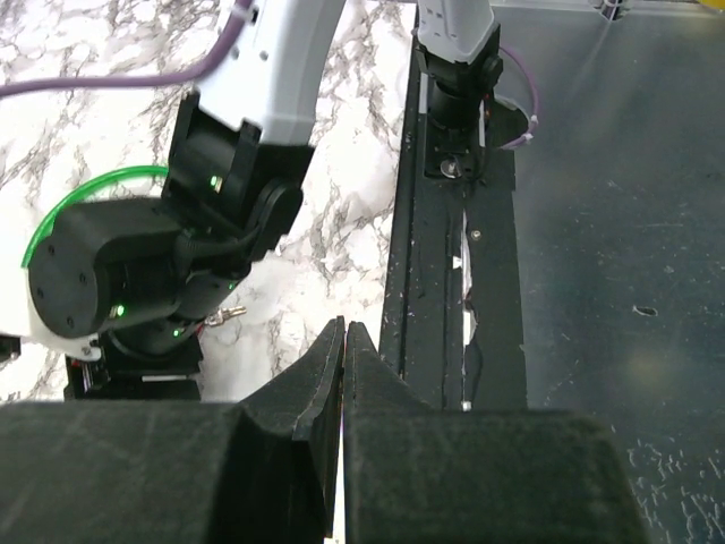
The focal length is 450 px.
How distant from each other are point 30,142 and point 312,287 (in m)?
0.441

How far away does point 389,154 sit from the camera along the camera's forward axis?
0.575 m

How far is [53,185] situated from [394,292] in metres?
0.448

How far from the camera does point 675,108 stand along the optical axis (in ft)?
2.012

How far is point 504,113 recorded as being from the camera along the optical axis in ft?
1.993

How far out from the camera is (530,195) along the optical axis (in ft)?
1.790

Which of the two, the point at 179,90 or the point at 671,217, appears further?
the point at 179,90

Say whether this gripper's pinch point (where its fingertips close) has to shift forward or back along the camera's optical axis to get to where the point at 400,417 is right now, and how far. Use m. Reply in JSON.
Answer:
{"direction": "back", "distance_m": 0.116}

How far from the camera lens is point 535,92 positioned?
625mm

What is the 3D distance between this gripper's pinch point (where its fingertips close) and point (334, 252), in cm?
36.5

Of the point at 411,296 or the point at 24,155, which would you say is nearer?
the point at 411,296

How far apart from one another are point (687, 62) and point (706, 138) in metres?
0.151

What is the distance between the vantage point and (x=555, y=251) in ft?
1.675

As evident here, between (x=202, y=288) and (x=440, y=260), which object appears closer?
(x=202, y=288)

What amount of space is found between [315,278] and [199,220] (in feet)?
0.764

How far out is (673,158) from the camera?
1.882ft

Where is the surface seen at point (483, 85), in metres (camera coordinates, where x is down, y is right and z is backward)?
(-0.217, 0.133, -0.500)

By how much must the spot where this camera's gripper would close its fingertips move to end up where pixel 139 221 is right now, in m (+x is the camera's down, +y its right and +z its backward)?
(-0.049, -0.116, -0.090)

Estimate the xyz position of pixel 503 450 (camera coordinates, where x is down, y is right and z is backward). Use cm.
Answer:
(1.2, 1.0, -3.1)

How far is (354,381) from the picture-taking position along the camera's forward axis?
0.093m

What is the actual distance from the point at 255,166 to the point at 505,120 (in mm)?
458

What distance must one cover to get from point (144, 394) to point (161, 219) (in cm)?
15.5

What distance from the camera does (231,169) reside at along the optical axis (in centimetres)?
25.6

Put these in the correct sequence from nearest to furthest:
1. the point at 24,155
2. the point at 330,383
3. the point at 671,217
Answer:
the point at 330,383, the point at 671,217, the point at 24,155

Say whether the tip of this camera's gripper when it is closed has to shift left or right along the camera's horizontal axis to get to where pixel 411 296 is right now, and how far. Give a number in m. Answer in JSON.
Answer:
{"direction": "right", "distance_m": 0.057}

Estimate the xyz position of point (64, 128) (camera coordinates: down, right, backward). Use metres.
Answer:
(-0.201, -0.408, -0.594)

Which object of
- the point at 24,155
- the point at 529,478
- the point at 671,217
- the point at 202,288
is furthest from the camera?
the point at 24,155
